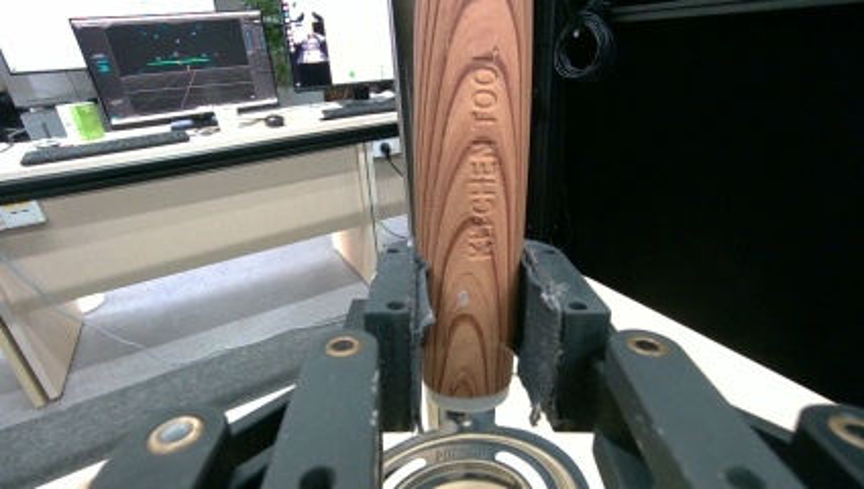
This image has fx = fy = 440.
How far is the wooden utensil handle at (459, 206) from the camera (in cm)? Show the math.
Physical span ≈ 2.4 cm
Endpoints: (414, 206), (524, 206)
Apparent span = 524 - 414 = 110 px
Depth = focal length * physical span / apparent span = 440 * 2.4 / 110 = 9.6 cm
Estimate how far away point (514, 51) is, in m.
0.088
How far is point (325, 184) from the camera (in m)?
2.002
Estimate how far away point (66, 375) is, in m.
1.882
